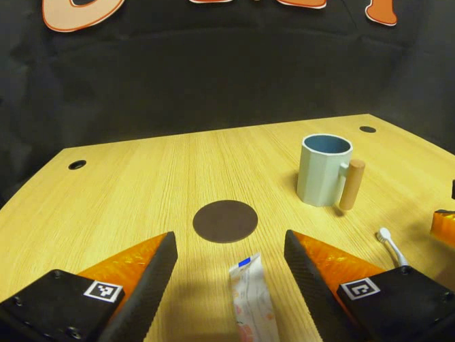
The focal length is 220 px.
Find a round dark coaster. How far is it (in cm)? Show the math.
Location: (225, 221)
Edge pixels: (192, 221), (258, 221)
Apparent size = 258 − 192 = 66 px
Real size ≈ 9.0 cm
Distance from the camera = focal length × real size ÷ apparent size = 220 × 9.0 ÷ 66 = 30.0 cm
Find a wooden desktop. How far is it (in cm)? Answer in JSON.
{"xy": [146, 192], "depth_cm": 35.2}
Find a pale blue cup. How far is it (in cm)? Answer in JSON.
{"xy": [324, 169], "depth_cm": 26.1}
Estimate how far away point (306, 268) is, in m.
0.092
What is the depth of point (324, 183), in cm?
26.9
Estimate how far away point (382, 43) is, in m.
0.496
